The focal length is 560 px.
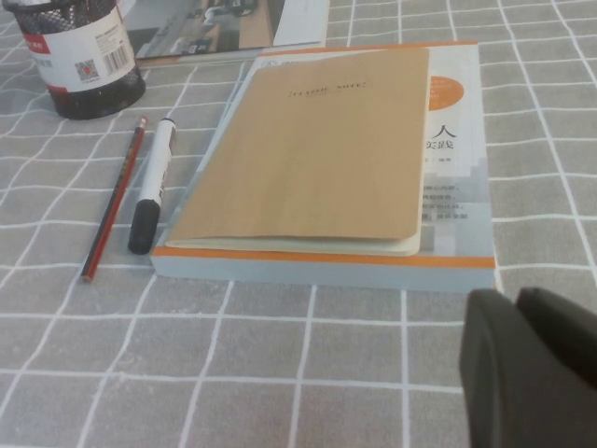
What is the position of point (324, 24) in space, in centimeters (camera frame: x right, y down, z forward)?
(3.3, -20.3, 56.0)

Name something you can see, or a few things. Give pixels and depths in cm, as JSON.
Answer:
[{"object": "tan notebook", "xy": [317, 140], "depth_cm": 36.9}]

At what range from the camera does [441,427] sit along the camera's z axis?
0.787ft

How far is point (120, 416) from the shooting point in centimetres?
26.5

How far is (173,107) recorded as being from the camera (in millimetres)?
486

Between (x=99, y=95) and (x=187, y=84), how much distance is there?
0.254 feet

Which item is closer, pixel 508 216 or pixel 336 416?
pixel 336 416

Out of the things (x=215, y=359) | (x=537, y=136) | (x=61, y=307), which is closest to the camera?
(x=215, y=359)

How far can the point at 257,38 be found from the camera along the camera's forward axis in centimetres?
55.3

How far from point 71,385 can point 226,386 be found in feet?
0.261

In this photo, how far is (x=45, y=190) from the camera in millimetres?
418

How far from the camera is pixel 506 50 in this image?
47.9 centimetres

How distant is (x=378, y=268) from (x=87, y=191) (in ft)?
0.751

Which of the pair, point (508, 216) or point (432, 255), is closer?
point (432, 255)

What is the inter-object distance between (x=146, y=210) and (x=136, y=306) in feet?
0.238

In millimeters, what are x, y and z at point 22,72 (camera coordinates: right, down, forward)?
(-278, -164, 590)

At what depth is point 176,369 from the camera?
0.281m

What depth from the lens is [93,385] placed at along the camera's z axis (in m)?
0.281
